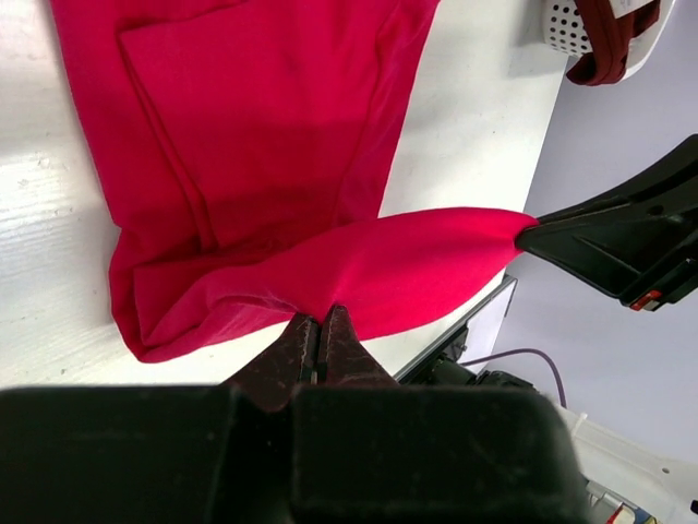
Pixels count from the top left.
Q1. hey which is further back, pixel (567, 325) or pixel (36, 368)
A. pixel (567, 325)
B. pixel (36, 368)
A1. A. pixel (567, 325)

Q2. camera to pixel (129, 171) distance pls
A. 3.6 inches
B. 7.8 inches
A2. B. 7.8 inches

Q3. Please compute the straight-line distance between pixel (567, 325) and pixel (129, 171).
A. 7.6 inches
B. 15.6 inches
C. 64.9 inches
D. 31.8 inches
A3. D. 31.8 inches

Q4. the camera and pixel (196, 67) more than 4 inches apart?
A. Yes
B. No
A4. A. Yes

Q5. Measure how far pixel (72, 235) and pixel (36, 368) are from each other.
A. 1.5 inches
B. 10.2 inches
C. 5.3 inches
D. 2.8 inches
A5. D. 2.8 inches

